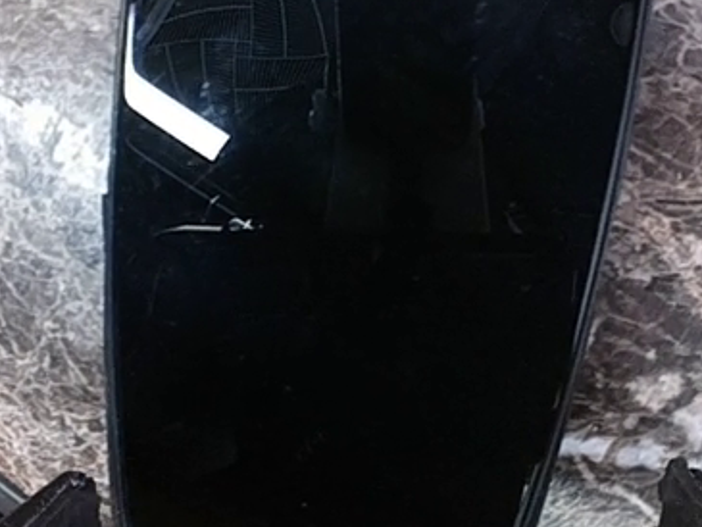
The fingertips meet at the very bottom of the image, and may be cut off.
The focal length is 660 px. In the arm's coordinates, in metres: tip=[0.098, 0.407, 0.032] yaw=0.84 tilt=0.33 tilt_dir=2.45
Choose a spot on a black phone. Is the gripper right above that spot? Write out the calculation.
Black phone: at (385, 10)
Where the gripper would land: (381, 473)
Offset right in the image ~ 0.001 m
Offset up in the image ~ 0.076 m
Image right, in the arm's axes = (cos(yaw), sin(yaw)) = (cos(0.84), sin(0.84)) = (0.667, 0.745)
Image up, in the arm's axes = (-sin(yaw), cos(yaw)) = (-0.745, 0.667)
Move = offset right * image right + offset up * image up = 0.001 * (0.667, 0.745) + 0.076 * (-0.745, 0.667) = (-0.056, 0.051) m
Target = tip + move = (0.098, 0.407) + (-0.056, 0.051) = (0.042, 0.458) m
Distance to move = sqrt((-0.056)**2 + 0.051**2) = 0.076 m
Lined up (within 0.02 m)? 0.076 >= 0.02, so no
